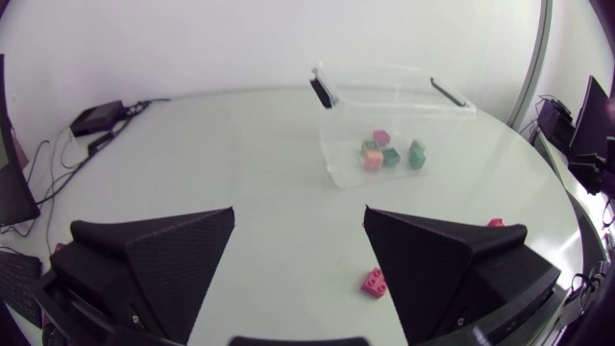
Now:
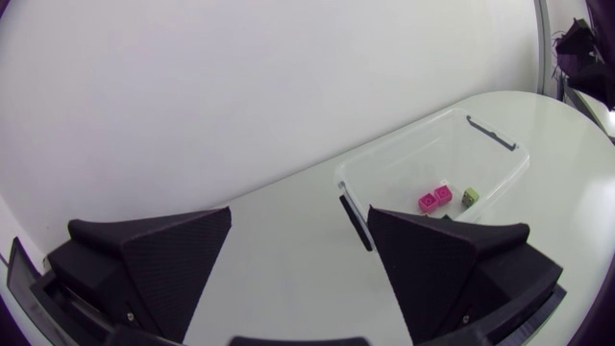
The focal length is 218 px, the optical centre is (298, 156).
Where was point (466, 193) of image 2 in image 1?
[414, 142]
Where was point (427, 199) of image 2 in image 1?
[378, 133]
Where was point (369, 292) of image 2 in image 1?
[308, 184]
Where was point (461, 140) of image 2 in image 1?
[421, 99]
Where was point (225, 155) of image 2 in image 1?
[215, 52]
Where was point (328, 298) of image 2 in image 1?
[268, 179]
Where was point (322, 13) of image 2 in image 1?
out of view
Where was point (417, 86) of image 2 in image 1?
[399, 62]
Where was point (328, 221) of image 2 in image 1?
[286, 125]
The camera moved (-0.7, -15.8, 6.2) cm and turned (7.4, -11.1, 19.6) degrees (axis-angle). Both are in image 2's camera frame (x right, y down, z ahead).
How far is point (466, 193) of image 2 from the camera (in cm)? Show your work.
In image 1: (414, 142)
Lens distortion: too large to triangulate
Depth by eye ≈ 33.8 cm
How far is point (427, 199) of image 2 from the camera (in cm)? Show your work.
In image 1: (378, 133)
Lens distortion: too large to triangulate
Depth by eye ≈ 38.7 cm
